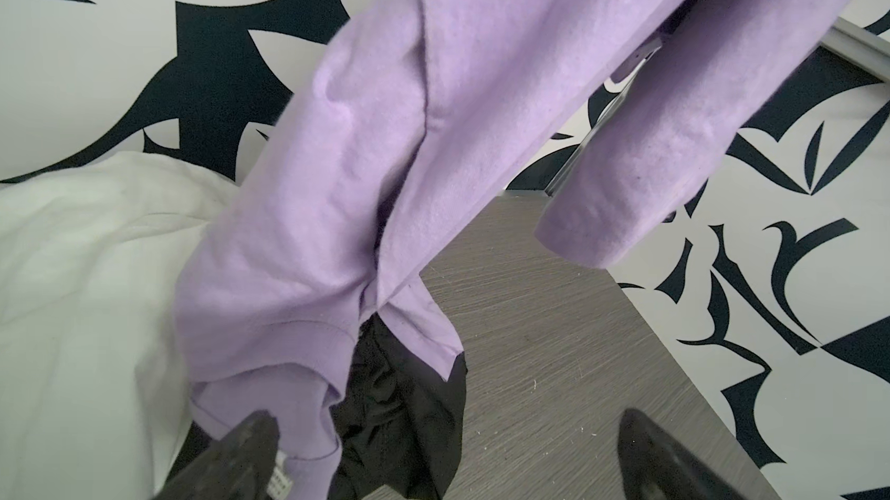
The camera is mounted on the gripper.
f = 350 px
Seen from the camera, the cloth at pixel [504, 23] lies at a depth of 4.6 inches.
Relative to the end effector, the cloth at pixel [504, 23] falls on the right.
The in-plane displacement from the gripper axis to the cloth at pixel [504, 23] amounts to 0.9 inches right and 3.7 inches up.
